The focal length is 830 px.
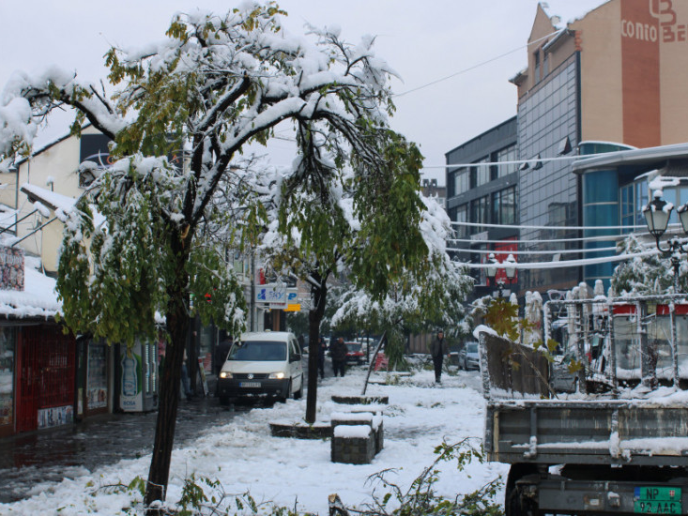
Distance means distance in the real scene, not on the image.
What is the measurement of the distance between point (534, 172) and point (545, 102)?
5139 millimetres

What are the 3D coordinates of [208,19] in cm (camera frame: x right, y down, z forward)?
(-124, -220, 767)

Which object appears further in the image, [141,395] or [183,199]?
[141,395]

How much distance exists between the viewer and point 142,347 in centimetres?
1985

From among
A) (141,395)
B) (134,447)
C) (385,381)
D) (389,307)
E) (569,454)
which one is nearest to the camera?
(569,454)

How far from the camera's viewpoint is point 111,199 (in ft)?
22.9

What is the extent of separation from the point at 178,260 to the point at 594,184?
4437cm

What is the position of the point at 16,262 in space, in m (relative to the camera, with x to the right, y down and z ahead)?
(-5.78, 0.07, 14.77)

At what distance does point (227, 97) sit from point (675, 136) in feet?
160

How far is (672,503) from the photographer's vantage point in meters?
6.73

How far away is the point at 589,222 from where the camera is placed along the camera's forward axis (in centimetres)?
4861

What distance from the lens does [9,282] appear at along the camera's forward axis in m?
14.5

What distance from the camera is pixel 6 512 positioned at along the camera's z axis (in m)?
8.20

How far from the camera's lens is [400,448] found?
44.6 ft

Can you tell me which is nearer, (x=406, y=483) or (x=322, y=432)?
(x=406, y=483)

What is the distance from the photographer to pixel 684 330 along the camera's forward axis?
11.7m

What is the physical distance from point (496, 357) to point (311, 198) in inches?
104

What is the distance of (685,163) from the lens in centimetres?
4396

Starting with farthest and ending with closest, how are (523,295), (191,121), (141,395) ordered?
(523,295) → (141,395) → (191,121)

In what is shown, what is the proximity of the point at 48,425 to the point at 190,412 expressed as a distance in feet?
13.4

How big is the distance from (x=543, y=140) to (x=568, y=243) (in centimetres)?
769

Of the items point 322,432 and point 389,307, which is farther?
point 389,307

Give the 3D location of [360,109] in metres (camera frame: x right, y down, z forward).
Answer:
(0.16, -1.41, 7.87)
